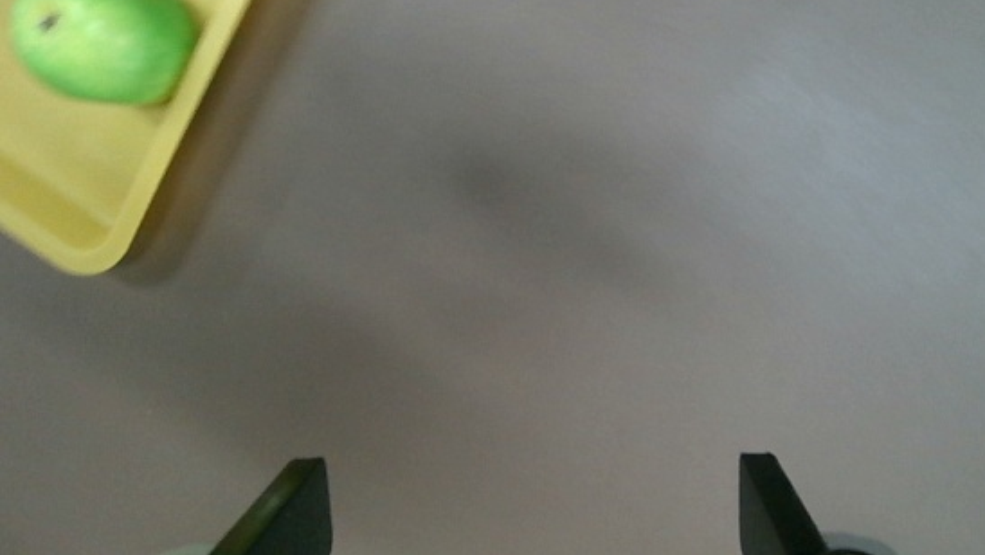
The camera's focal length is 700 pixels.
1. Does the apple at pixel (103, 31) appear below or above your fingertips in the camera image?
Above
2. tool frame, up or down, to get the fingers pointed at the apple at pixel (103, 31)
Up
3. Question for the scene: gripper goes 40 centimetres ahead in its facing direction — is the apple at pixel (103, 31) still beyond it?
No
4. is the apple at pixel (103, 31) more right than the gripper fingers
No
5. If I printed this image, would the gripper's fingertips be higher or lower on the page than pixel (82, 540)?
Higher
